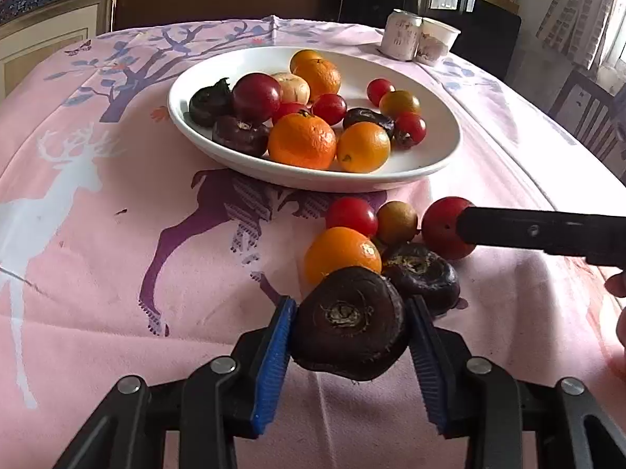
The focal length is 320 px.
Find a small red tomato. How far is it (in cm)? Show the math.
Location: (351, 214)
Opposite edges: (327, 209), (377, 220)
Apparent size = sqrt((377 - 327)^2 + (220 - 209)^2) = 51 px
Physical size ≈ 2.8 cm
Distance from the camera = focal length * physical size / apparent size = 320 * 2.8 / 51 = 17.6 cm
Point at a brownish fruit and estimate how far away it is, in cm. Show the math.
Location: (397, 221)
Opposite edges: (378, 223), (417, 223)
Apparent size = 417 - 378 = 39 px
Physical size ≈ 2.4 cm
Distance from the camera = focal length * physical size / apparent size = 320 * 2.4 / 39 = 19.7 cm
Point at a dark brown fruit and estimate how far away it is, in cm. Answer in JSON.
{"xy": [348, 320], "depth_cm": 10.3}
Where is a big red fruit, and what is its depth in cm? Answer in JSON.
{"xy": [441, 226], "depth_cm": 18.3}
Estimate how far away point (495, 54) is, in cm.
134.9
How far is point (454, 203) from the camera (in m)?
0.186
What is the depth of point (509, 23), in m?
1.242
